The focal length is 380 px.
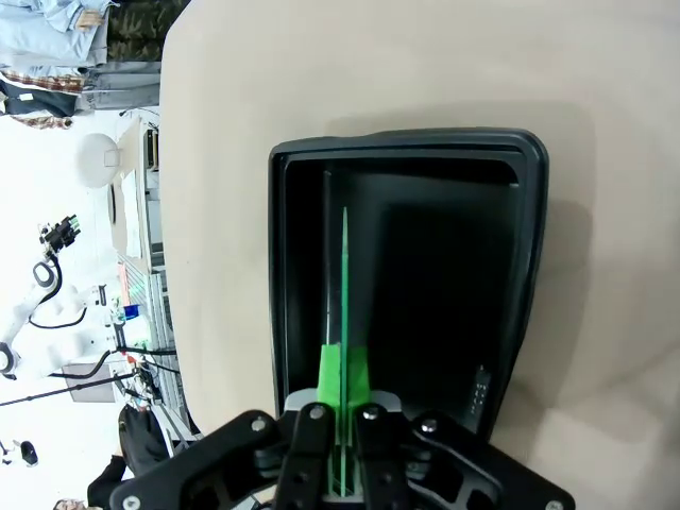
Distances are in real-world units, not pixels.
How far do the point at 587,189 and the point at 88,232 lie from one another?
9.147 feet

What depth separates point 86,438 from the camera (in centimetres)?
219.4

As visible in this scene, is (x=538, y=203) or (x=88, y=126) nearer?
(x=538, y=203)

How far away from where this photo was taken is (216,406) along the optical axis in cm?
42.9

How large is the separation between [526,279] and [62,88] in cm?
231.3

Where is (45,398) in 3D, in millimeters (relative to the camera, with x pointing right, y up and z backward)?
(-2120, -957, -2029)

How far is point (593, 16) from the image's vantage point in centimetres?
8.6

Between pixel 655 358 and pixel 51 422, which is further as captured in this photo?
pixel 51 422

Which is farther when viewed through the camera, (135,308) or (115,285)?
(115,285)

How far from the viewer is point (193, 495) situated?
7.5cm

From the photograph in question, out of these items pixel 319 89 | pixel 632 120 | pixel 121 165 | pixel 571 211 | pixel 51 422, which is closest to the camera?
pixel 632 120

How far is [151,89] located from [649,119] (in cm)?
245.6

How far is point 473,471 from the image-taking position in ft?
0.274

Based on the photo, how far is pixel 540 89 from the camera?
10.9 centimetres

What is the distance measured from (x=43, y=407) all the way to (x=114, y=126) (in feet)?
7.141

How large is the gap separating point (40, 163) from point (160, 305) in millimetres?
1701

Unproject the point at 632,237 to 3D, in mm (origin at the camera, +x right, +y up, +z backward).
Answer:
(93, 9, -94)

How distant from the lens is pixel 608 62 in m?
0.088

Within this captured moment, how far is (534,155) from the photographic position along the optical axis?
0.091 meters

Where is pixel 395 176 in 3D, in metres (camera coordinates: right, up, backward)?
(0.025, 0.040, -0.166)

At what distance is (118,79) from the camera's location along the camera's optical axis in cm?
170.8

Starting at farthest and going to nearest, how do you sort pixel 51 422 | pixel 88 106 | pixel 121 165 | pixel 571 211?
pixel 51 422 → pixel 88 106 → pixel 121 165 → pixel 571 211

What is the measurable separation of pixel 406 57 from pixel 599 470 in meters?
0.190
